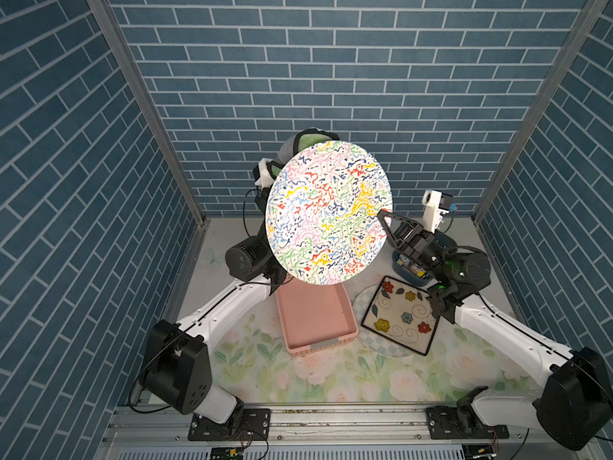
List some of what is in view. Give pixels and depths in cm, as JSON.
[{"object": "round checkered plate", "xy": [383, 345], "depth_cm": 88.5}]
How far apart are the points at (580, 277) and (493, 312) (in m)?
0.431
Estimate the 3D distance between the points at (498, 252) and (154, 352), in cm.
117.2
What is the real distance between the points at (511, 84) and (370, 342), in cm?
88.2
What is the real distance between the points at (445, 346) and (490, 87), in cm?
78.8
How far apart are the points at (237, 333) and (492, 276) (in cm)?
90.6
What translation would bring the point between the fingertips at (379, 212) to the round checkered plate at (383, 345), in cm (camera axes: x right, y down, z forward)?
6.9, 36.9, 31.6
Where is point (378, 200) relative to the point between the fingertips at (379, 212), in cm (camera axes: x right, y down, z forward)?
-0.4, -2.2, -1.2
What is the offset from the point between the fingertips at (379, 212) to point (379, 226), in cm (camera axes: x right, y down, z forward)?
0.1, 2.5, 0.3
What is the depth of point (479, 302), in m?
0.561
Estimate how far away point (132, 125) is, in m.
0.842
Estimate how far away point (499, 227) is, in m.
1.130
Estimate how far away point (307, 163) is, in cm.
46.9
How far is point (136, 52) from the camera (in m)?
0.793
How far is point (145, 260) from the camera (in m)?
0.896
